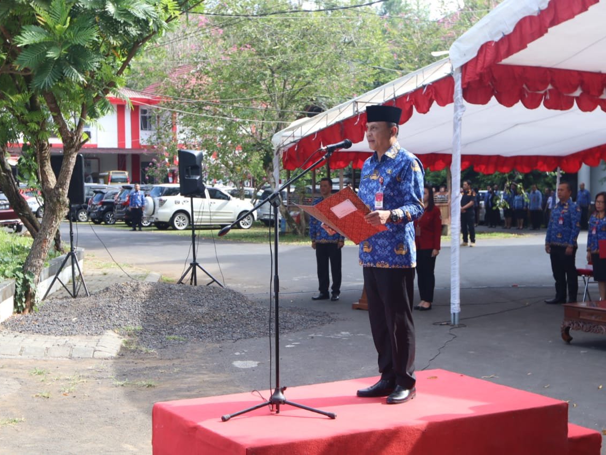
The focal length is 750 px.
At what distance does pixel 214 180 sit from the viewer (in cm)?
2902

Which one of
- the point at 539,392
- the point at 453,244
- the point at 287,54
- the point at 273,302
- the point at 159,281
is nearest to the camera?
the point at 539,392

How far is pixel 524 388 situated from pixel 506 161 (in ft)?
34.2

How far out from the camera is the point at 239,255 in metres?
19.6

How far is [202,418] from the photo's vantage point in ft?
14.2

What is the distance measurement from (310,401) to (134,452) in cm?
136

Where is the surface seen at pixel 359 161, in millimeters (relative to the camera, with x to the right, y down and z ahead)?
(1135, -1318, 15138)

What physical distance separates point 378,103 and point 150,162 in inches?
1629

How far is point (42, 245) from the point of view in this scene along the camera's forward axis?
10554mm

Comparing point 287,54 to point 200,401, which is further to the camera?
point 287,54

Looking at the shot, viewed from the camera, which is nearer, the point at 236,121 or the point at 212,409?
the point at 212,409

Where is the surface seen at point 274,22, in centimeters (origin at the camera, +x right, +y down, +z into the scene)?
(-91, -651, 2389)

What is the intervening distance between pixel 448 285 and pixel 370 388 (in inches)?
378

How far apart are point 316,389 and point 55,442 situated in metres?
1.93

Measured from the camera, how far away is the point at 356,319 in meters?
10.6

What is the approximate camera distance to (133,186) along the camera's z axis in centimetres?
3322

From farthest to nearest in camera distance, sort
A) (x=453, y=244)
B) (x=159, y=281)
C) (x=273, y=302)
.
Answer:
1. (x=159, y=281)
2. (x=273, y=302)
3. (x=453, y=244)

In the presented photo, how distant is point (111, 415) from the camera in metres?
6.10

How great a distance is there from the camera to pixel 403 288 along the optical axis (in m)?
4.82

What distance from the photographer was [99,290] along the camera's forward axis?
12406 mm

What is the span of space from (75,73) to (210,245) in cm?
1453

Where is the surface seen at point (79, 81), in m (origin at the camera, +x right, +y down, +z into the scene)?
(-2.85, -1.86, 9.59)

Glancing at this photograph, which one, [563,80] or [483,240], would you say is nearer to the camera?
[563,80]
